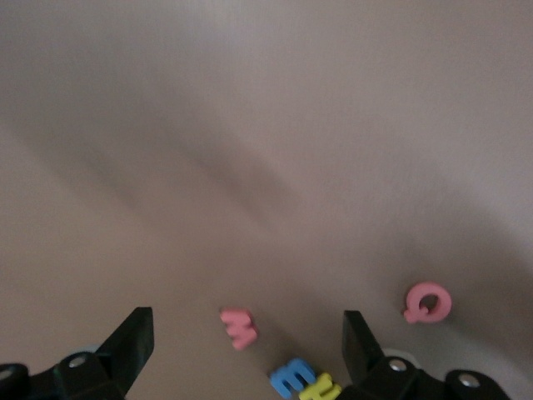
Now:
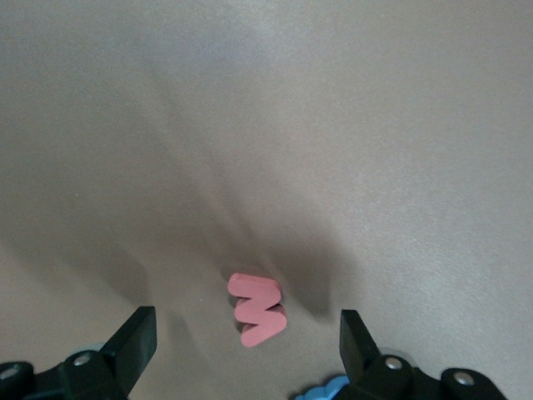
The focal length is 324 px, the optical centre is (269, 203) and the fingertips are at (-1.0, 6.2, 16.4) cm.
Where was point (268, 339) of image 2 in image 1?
[247, 344]
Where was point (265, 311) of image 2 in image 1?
[242, 330]
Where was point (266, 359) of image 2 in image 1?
[248, 355]
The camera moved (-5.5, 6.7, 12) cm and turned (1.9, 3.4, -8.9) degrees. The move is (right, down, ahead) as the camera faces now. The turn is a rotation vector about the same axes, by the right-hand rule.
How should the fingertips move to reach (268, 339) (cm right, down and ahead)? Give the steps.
Same point in image 1: (247, 344)
Lens distortion: small
Corrected for the turn = (247, 344) rotated by (-1.9, -3.4, 8.9) degrees = (204, 351)
Disparity in x = 204 - 268 = -64 px
Pixels from centre = 204 - 269 = -65 px
Depth = (focal length · move right - pixels from centre · move ahead) / disparity = (324 · (-5.5) - (-65) · 12) / (-64) = (-1782 - (-780)) / (-64) = -1002 / (-64) = 15.7 cm
Right of the camera = (x - centre x) · depth / focal length = (268 - 269) · 15.7 / 324 = 0.0 cm
Down from the camera = (y - centre y) · depth / focal length = (339 - 203) · 15.7 / 324 = 6.6 cm
From the fingertips = (right, down, depth) - fingertips = (0.0, 6.6, 15.7) - (-1.0, 6.2, 16.4) = (1.0, 0.4, -0.7) cm
Between the fingers? yes
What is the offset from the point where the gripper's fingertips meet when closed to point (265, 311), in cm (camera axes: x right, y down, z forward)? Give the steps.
Same point in image 1: (242, 330)
Lens distortion: small
Corrected for the turn = (242, 330) rotated by (-1.9, -3.4, 8.9) degrees = (201, 336)
Disparity in x = 201 - 265 = -64 px
Pixels from centre = 201 - 269 = -68 px
Depth = (focal length · move right - pixels from centre · move ahead) / disparity = (324 · (-5.5) - (-68) · 12) / (-64) = (-1782 - (-816)) / (-64) = -966 / (-64) = 15.1 cm
Right of the camera = (x - centre x) · depth / focal length = (265 - 269) · 15.1 / 324 = -0.2 cm
Down from the camera = (y - centre y) · depth / focal length = (311 - 203) · 15.1 / 324 = 5.0 cm
From the fingertips = (right, down, depth) - fingertips = (-0.2, 5.0, 15.1) - (-1.0, 6.2, 16.4) = (0.8, -1.2, -1.3) cm
Between the fingers? maybe
